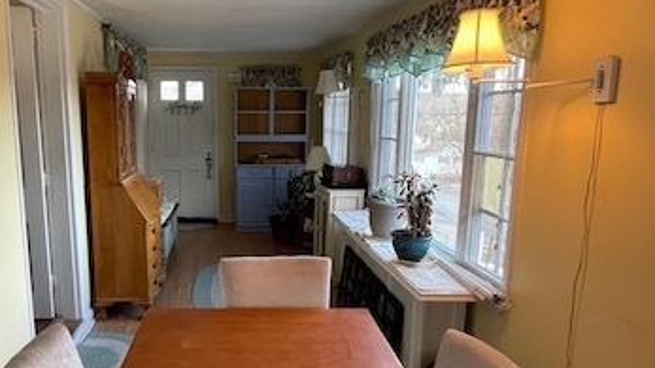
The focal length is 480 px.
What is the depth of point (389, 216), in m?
3.129
